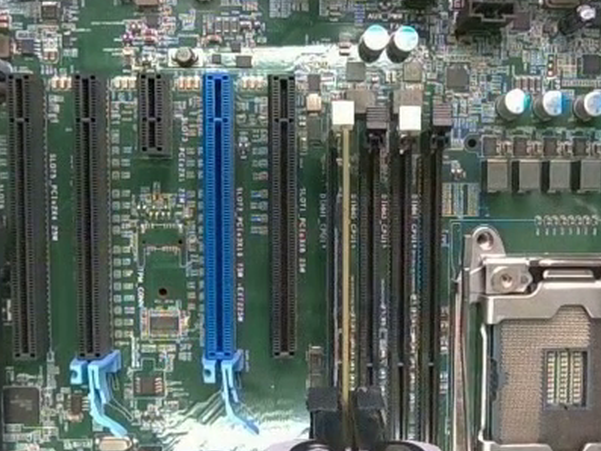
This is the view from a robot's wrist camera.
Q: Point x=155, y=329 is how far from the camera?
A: 19.9 centimetres.
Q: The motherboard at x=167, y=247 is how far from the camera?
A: 19.8 centimetres.
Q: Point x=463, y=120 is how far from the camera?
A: 19.7 centimetres.
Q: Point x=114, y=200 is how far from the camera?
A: 19.7 centimetres.
